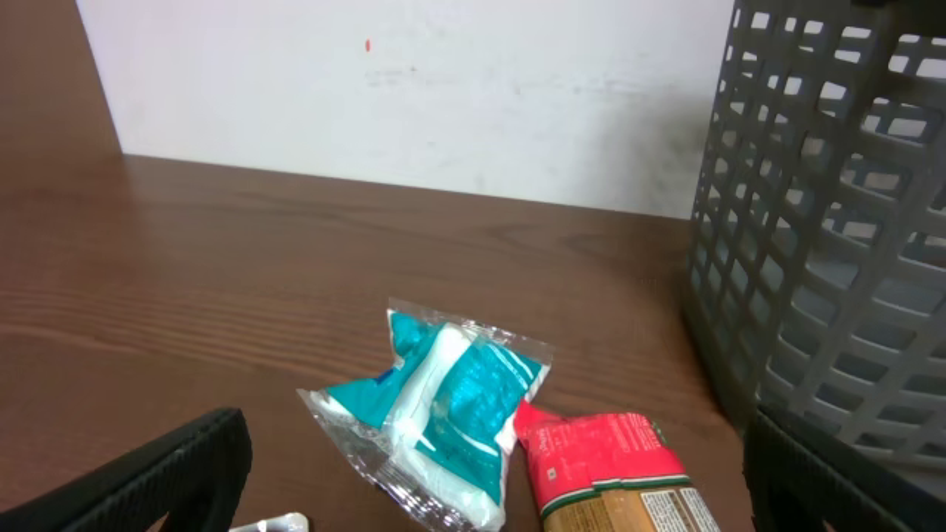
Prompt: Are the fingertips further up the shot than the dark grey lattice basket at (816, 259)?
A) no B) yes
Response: A

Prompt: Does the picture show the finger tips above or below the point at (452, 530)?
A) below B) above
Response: B

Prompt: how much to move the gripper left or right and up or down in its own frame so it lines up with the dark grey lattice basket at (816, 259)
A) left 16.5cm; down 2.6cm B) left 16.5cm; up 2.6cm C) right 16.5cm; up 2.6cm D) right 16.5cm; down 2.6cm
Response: D

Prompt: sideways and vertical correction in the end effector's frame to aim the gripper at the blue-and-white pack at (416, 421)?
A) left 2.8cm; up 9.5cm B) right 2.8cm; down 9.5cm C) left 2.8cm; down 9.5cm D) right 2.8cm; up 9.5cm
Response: C

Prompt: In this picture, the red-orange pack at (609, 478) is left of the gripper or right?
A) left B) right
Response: B

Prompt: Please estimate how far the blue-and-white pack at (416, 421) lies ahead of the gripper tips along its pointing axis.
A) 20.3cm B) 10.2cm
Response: B

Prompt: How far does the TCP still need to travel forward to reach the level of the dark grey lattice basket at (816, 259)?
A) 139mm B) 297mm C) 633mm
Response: A

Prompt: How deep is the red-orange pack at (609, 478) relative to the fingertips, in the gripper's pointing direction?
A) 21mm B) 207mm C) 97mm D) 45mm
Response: C

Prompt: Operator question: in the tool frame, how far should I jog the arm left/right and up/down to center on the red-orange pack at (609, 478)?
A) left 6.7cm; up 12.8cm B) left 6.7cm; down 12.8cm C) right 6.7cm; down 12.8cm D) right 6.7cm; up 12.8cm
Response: C

